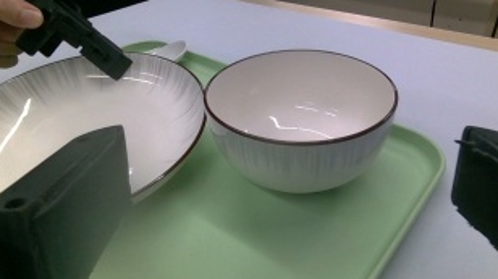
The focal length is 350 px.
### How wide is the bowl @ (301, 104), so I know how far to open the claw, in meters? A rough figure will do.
0.10

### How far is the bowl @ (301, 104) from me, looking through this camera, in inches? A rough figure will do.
11

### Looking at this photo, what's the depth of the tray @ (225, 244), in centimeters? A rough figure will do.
20

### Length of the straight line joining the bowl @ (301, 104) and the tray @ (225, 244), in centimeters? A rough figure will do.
12

